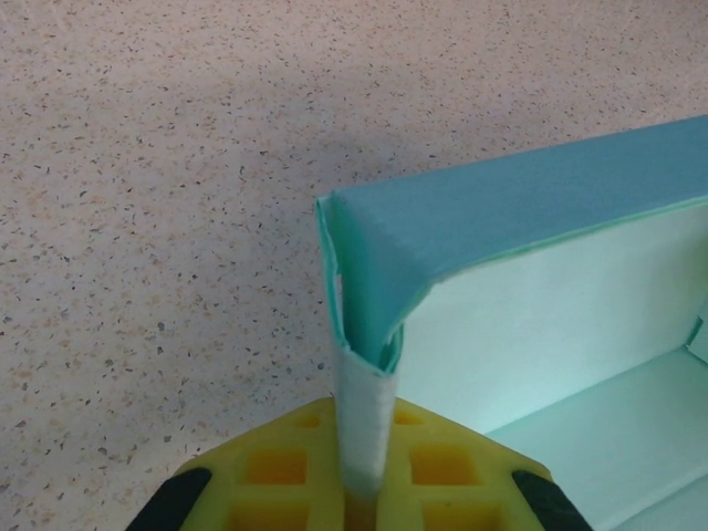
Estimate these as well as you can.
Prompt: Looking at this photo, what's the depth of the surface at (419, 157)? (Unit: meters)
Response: 0.285 m

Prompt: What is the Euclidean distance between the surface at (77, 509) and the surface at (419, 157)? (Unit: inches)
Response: 10.0 in

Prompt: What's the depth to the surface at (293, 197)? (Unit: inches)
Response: 10.0 in

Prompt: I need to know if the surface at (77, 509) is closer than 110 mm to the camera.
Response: no

